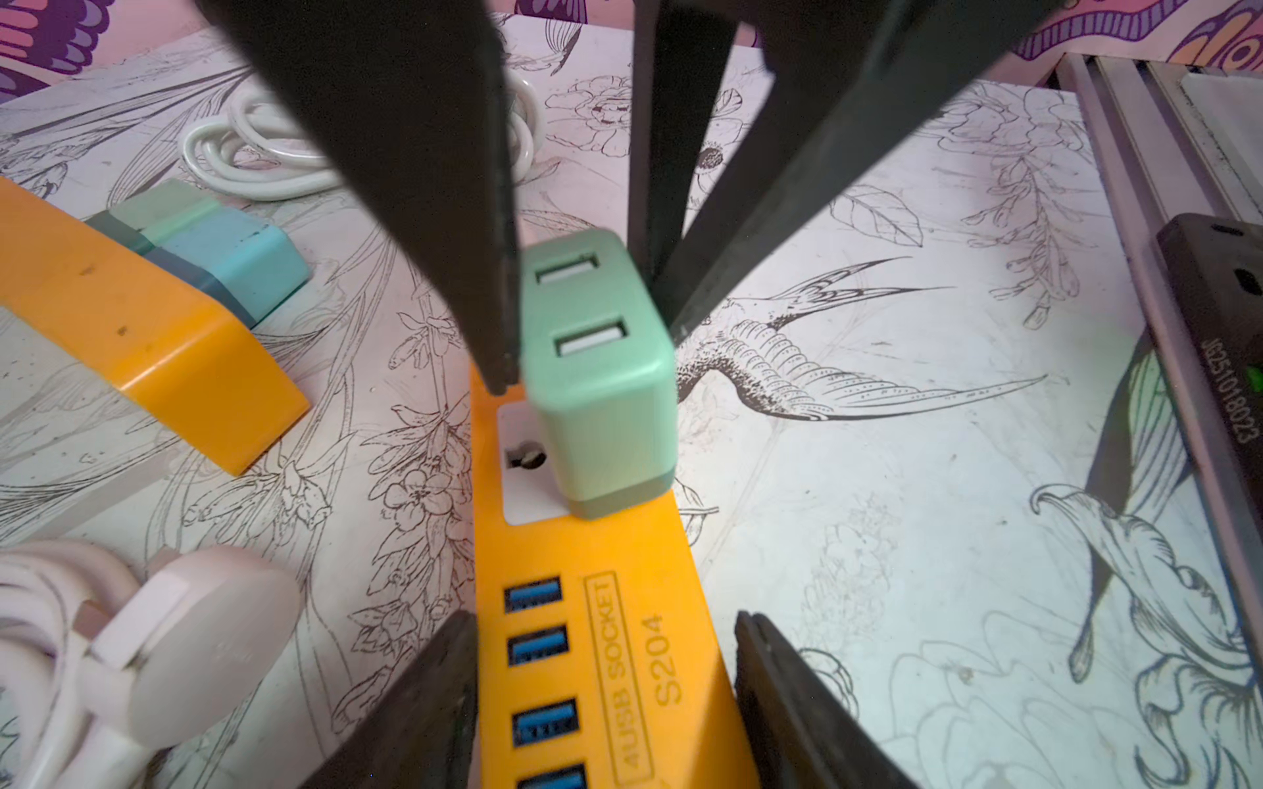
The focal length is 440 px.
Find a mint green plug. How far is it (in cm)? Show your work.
Position in the image: (598, 352)
Edge pixels: (527, 395), (672, 345)
Size in the image = sqrt((672 - 527)^2 + (395 - 345)^2) = 153 px
Physical size: about 2.6 cm
Depth = focal length * physical size / size in the image = 440 * 2.6 / 153 = 7.5 cm
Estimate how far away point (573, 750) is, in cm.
7.6
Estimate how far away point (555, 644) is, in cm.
8.5
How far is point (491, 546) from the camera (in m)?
0.096
